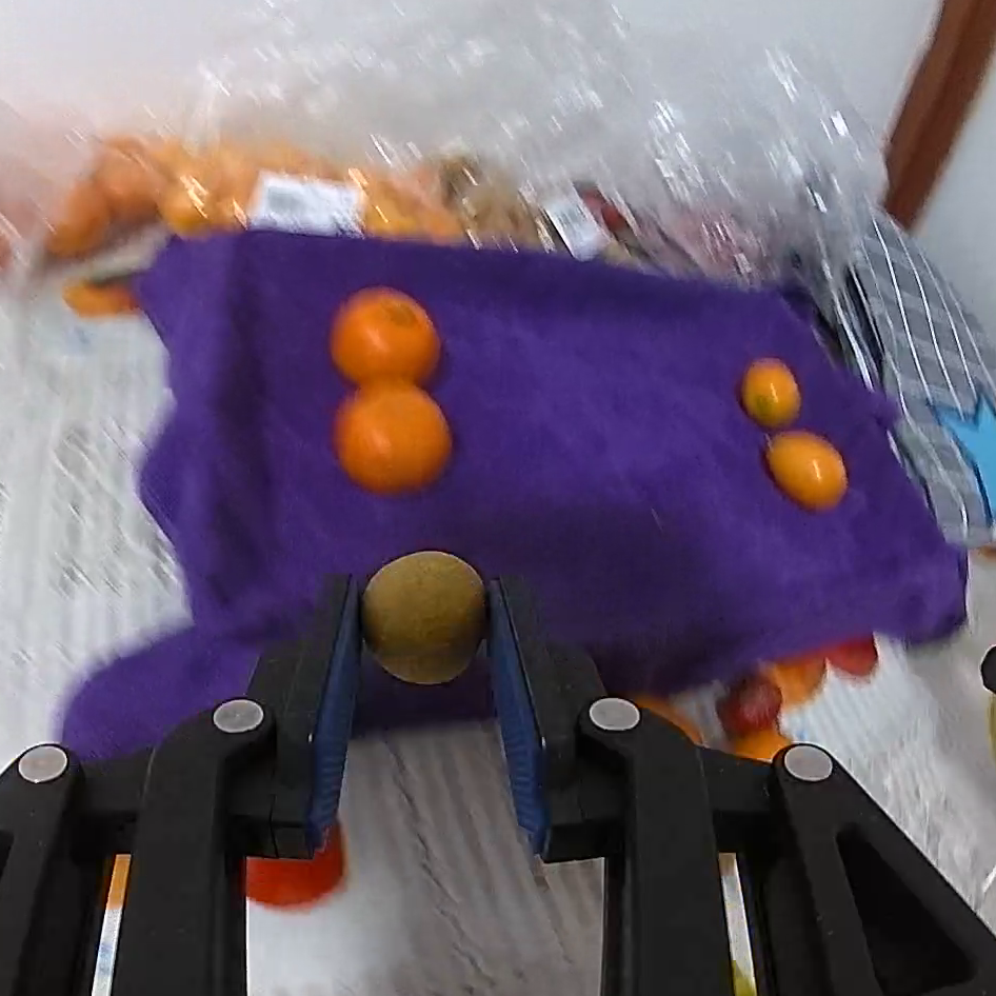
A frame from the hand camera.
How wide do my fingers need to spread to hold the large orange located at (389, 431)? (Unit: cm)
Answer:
3.9
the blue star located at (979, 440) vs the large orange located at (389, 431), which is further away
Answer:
blue star
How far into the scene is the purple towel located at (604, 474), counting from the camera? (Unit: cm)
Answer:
26.5
